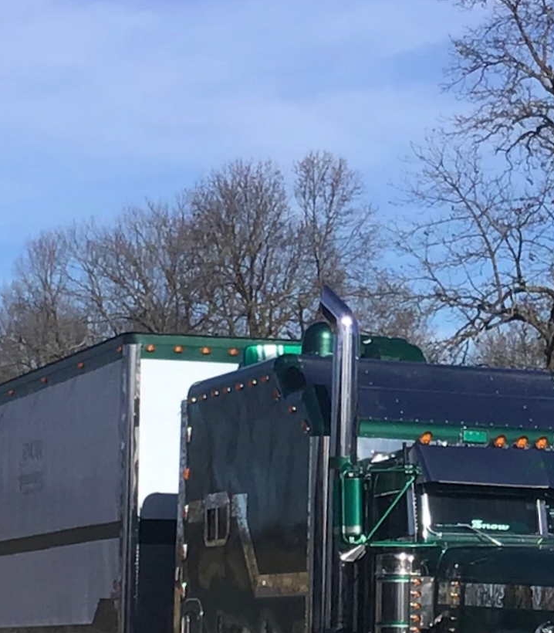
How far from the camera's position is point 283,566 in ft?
41.8

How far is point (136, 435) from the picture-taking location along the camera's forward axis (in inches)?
595

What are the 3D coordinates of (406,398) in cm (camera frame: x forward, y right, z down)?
(1250, 87, 55)

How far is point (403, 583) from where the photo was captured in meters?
11.5

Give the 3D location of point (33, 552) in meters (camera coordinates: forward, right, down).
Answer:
(17.25, -2.22, 2.15)

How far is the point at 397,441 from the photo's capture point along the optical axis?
12336 millimetres

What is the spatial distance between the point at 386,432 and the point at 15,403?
653 cm

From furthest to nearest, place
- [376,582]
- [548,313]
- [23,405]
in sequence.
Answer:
1. [548,313]
2. [23,405]
3. [376,582]

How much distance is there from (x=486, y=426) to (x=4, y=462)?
23.0ft

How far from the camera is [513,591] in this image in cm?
1113

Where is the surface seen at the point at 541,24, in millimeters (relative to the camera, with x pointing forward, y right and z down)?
(33251, 4753, -5255)

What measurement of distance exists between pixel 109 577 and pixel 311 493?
3593 mm

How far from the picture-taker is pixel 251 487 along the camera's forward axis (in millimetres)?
13288

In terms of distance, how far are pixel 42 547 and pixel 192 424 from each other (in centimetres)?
315

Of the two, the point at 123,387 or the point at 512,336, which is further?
the point at 512,336

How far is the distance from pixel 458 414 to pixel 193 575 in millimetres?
2876

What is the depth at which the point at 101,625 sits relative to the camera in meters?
15.5

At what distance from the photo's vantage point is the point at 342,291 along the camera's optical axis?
164ft

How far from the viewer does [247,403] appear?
13451 mm

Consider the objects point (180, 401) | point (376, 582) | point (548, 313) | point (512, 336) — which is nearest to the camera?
point (376, 582)

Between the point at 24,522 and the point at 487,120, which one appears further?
the point at 487,120

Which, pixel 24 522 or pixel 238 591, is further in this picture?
pixel 24 522

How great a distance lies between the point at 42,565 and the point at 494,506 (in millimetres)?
6268
